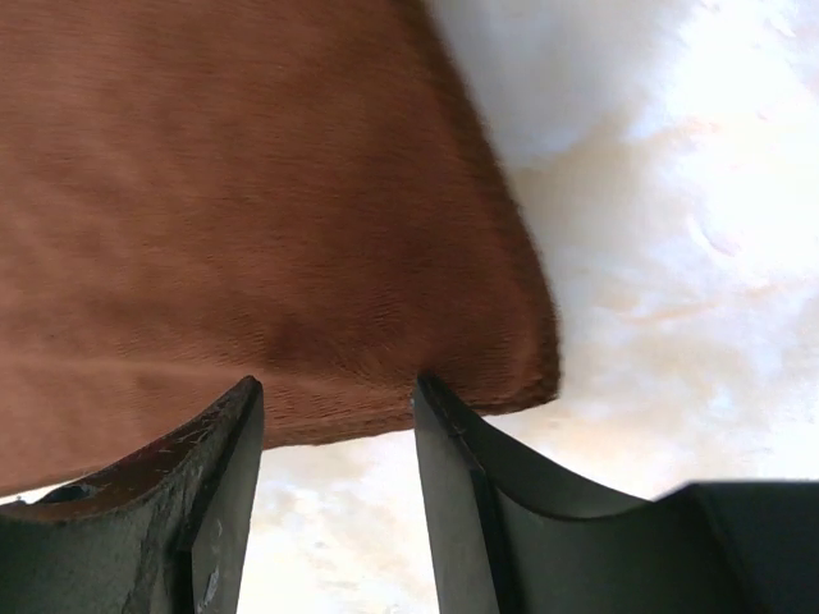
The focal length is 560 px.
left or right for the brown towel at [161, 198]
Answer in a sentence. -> Relative to the end effector, the brown towel falls on the left.
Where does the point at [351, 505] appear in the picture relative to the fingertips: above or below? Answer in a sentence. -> In the picture, the point at [351, 505] is below the fingertips.
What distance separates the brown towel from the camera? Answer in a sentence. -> The estimated depth of the brown towel from the camera is 0.154 meters.
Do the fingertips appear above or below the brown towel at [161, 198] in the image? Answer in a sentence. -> In the image, the fingertips are below the brown towel at [161, 198].
